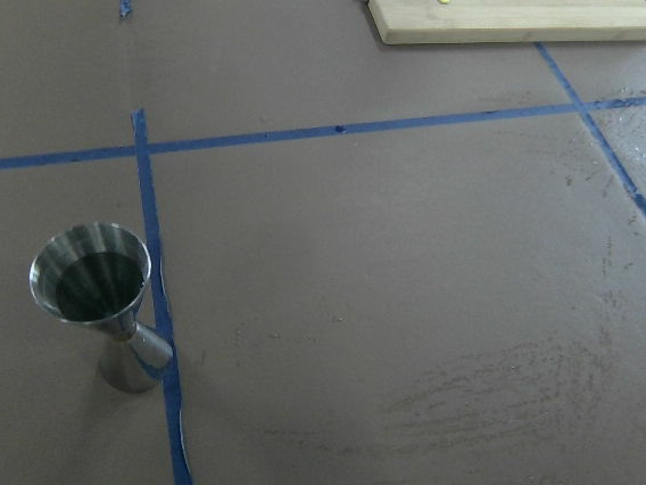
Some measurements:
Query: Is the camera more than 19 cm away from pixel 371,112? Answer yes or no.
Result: yes
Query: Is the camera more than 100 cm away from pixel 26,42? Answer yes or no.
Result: no
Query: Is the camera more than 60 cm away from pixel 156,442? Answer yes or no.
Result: no
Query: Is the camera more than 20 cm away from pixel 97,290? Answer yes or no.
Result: yes
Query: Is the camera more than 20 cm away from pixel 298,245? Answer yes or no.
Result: yes
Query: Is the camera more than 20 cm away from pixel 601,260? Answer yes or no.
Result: yes
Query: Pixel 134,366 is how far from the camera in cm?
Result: 31.0 cm
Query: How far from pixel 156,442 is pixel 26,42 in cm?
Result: 34.9 cm
